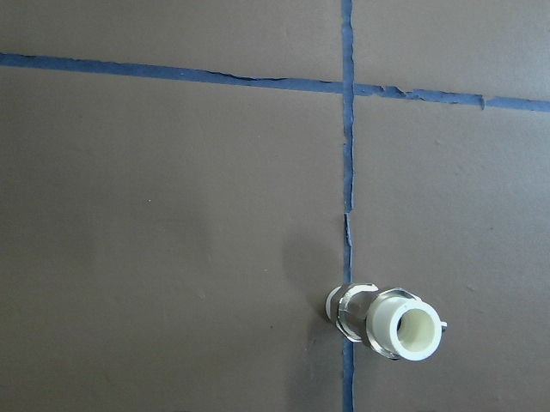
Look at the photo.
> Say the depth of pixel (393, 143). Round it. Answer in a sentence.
Seen from the camera, pixel (393, 143) lies at a depth of 34 cm.
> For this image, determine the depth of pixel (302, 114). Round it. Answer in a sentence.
The camera depth at pixel (302, 114) is 33 cm.
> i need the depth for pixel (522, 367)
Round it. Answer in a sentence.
The camera is separated from pixel (522, 367) by 34 cm.
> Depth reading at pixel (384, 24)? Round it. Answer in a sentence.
Pixel (384, 24) lies at roughly 35 cm from the camera.
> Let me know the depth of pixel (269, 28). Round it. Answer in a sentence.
As far as I can tell, pixel (269, 28) is 33 cm from the camera.
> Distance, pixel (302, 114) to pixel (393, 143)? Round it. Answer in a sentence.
The vector from pixel (302, 114) to pixel (393, 143) has a length of 8 cm.
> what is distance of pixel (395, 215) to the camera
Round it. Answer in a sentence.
The camera's distance to pixel (395, 215) comes out to 33 cm.
